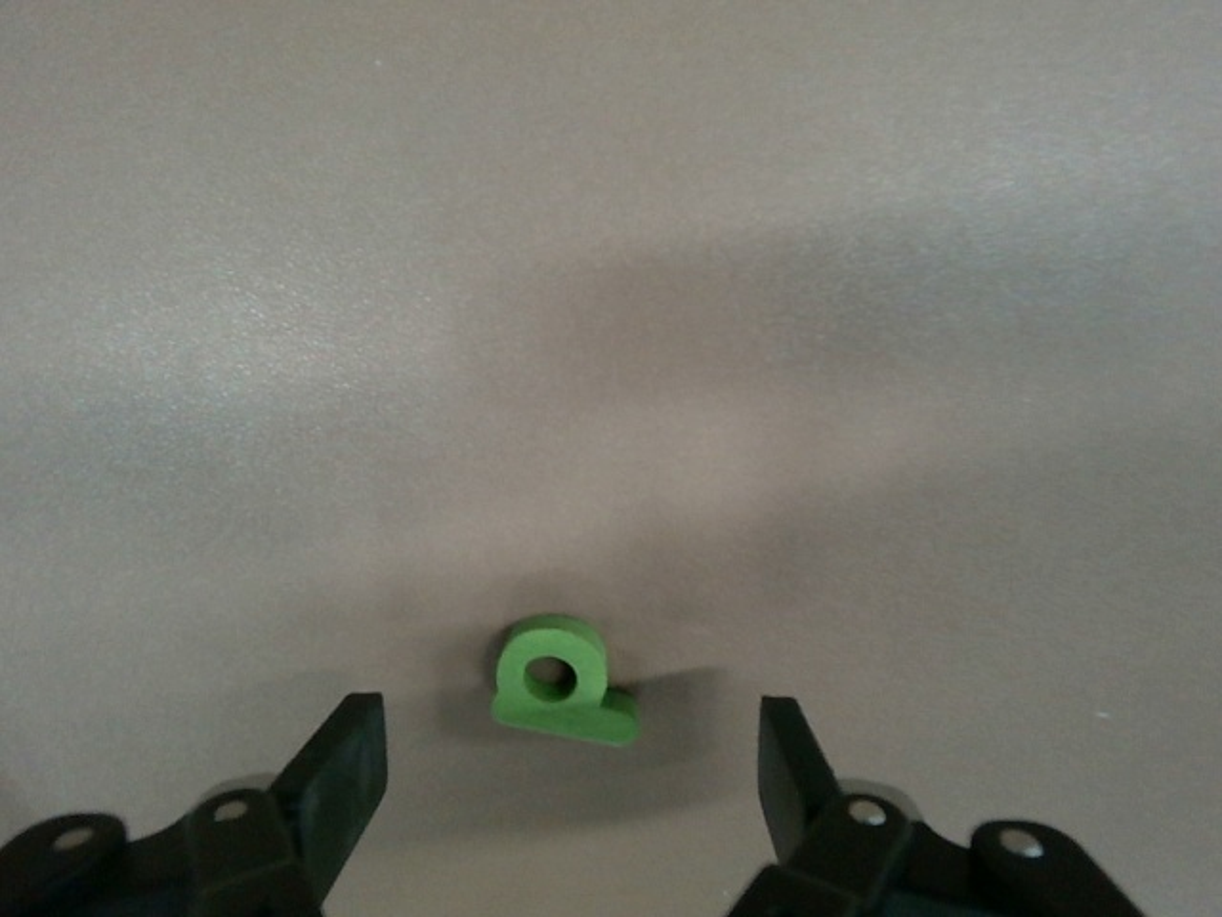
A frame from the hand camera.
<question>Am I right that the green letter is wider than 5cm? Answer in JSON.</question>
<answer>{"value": false}</answer>
